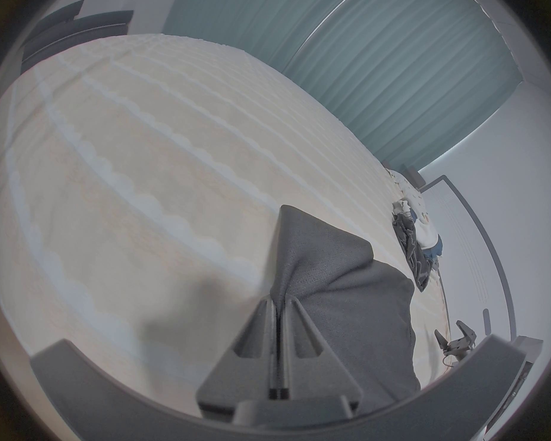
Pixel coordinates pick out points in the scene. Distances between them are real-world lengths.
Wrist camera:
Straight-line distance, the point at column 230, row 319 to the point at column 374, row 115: 172.5 centimeters.
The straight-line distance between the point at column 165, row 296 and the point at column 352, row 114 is 168.8 centimeters.
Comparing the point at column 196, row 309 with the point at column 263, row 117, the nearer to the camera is the point at column 196, row 309.
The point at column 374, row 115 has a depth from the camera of 109.1 centimeters.
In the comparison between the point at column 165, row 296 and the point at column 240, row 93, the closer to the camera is the point at column 165, row 296.
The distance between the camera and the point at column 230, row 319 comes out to 9.0 centimeters.
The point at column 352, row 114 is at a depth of 116.0 centimeters.
